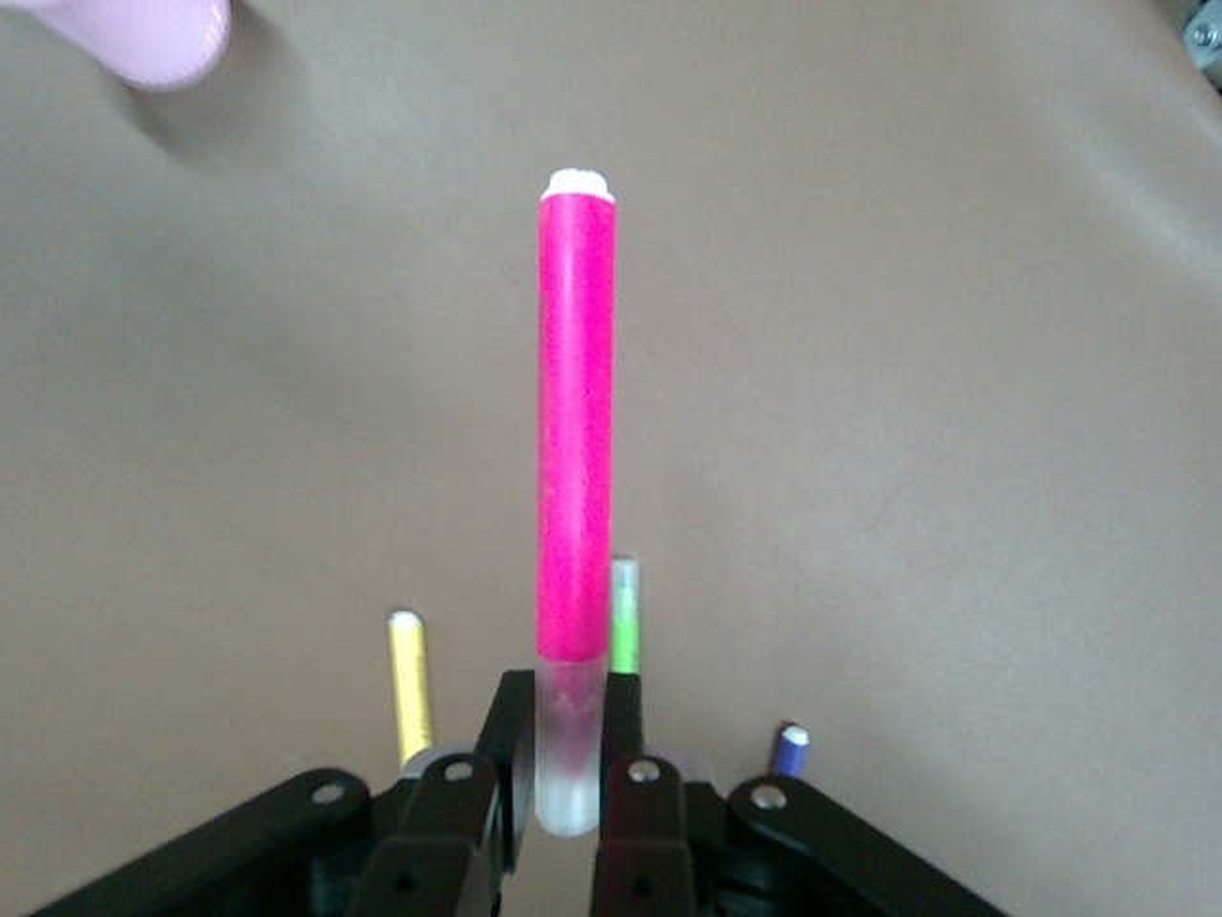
true length of the pink marker seen at (575, 209) = 12.3 centimeters.
the pink marker seen at (575, 209) width across = 1.3 centimeters.
the pink marker seen at (575, 209) compared to the yellow marker seen at (409, 660), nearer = The pink marker.
depth reading for the green marker seen at (625, 568) = 42.9 centimeters.
